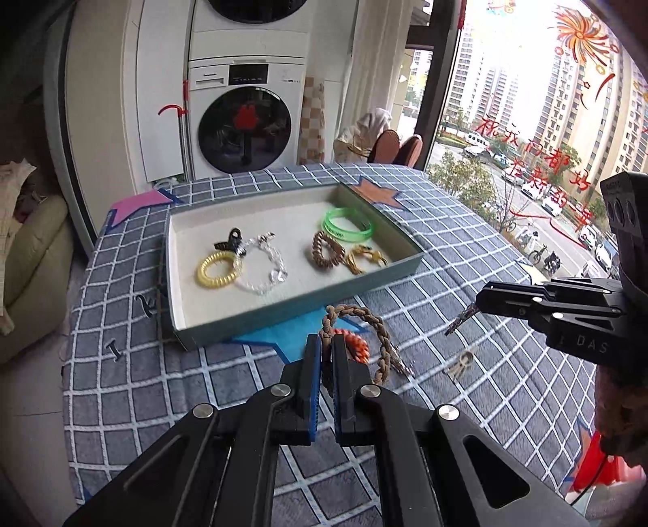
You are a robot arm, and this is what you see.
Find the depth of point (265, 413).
6.7 centimeters.

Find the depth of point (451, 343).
24.5 centimeters.

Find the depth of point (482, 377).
21.5 centimeters.

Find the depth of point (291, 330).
23.6 centimeters.

